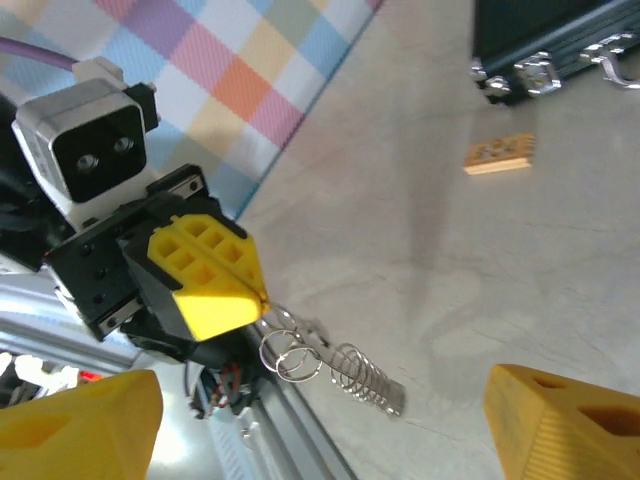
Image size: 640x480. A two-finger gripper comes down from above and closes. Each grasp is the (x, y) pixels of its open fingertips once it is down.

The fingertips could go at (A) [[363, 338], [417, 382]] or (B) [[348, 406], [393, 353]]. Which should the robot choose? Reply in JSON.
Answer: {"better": "B", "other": "slips"}

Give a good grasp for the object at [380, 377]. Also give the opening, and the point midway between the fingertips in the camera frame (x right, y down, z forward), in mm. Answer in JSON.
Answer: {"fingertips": [[346, 416], [398, 348]], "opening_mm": 68, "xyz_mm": [44, 108, 302]}

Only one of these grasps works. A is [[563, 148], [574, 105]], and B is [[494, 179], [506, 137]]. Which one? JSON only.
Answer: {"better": "B", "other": "misses"}

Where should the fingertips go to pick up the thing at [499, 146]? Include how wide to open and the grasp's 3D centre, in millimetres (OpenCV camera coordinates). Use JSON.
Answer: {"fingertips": [[464, 155], [551, 145]], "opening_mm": 86, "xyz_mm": [179, -86, 372]}

